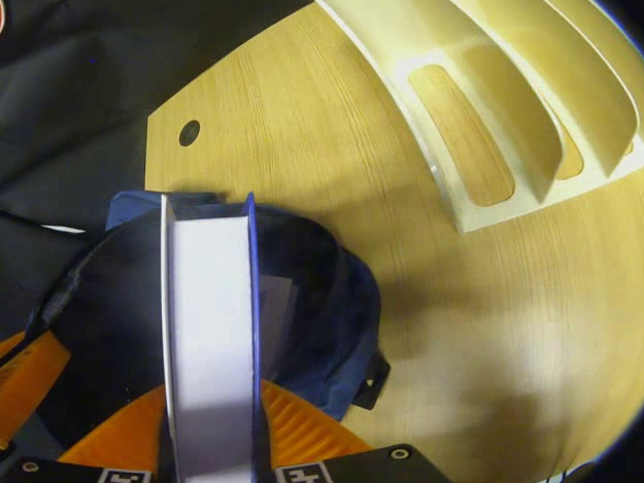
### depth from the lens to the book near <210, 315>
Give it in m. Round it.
0.11 m

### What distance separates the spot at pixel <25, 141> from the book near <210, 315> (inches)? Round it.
25 in

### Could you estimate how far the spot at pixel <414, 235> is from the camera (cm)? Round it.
32 cm

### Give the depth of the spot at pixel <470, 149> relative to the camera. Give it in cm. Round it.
30 cm

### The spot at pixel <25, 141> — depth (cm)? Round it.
40 cm

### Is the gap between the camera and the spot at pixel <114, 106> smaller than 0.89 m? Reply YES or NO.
YES

